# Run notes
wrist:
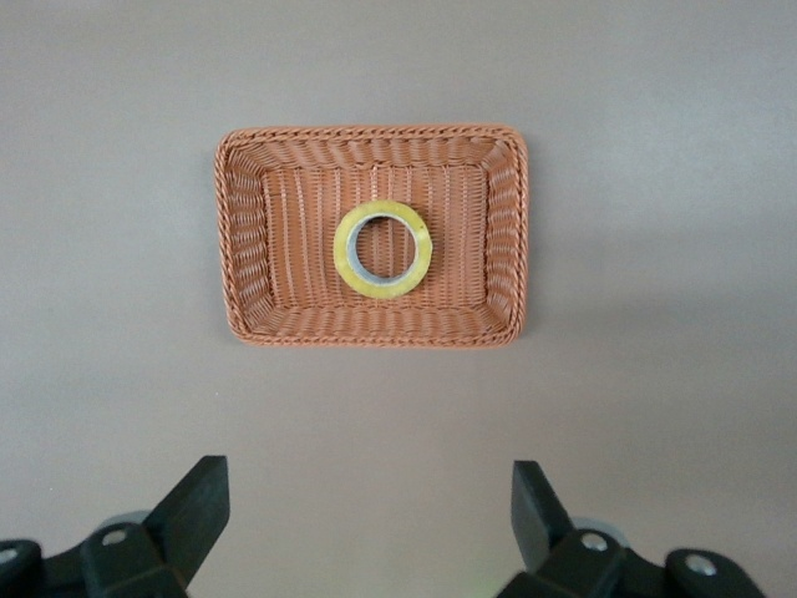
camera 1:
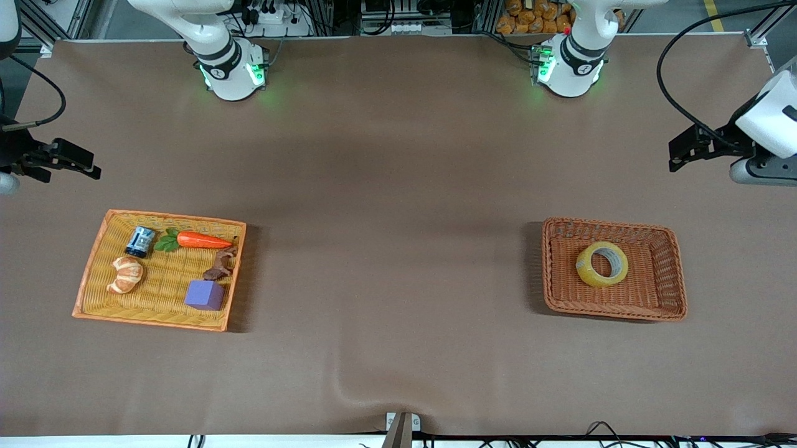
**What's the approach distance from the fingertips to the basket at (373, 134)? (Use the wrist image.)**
roughly 37.8 cm

